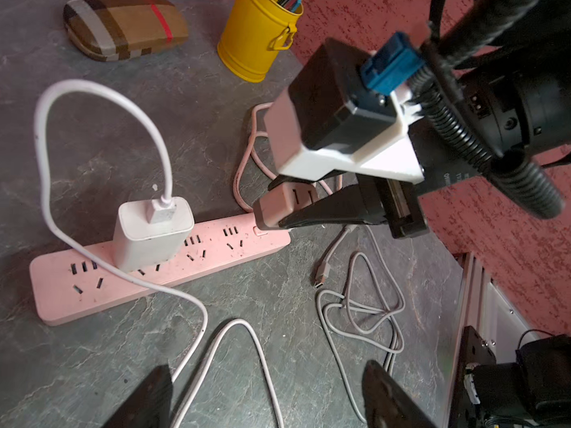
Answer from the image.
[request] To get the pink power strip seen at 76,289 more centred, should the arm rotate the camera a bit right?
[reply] no
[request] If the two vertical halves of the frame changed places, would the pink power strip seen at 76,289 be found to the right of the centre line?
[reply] yes
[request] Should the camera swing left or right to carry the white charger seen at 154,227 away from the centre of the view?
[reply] right
